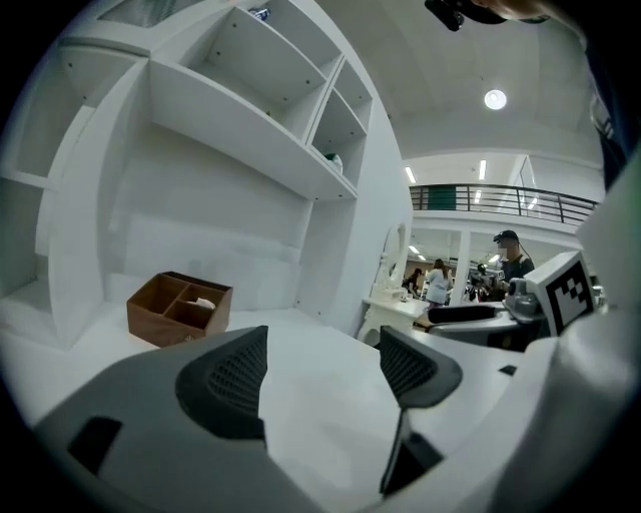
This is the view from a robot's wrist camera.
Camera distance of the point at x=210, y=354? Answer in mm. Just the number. 46
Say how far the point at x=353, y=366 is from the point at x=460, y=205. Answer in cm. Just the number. 488.5
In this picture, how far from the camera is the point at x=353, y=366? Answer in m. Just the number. 0.319
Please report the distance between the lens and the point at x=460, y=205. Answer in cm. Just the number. 313.5
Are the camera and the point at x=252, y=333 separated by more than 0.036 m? Yes.
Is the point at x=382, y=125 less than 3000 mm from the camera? Yes.
